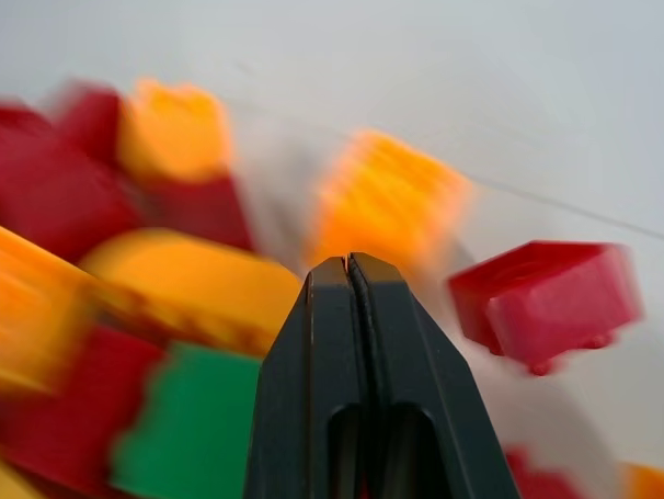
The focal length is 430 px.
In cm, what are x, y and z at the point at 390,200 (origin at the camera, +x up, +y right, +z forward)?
(1.5, 1.8, 13.2)

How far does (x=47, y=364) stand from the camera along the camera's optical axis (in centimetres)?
10.1

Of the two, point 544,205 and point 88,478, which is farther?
point 544,205

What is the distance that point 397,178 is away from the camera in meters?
0.13

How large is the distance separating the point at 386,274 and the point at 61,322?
0.268 feet

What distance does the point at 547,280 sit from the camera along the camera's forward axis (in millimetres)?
106

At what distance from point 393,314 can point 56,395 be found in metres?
0.08

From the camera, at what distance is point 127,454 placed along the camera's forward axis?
92 millimetres

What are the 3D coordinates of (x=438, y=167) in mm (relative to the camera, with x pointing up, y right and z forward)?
(26, 34, 138)

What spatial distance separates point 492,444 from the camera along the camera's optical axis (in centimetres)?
5.7

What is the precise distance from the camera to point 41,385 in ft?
0.33

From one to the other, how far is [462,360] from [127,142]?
0.436 feet

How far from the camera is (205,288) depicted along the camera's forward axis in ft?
0.38

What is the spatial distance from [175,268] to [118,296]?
17 mm

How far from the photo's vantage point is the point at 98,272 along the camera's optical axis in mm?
114

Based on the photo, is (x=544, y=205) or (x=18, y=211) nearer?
(x=18, y=211)

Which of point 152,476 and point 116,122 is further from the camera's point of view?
point 116,122

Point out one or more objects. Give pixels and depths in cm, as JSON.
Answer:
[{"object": "green block", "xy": [185, 430], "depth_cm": 9.3}]
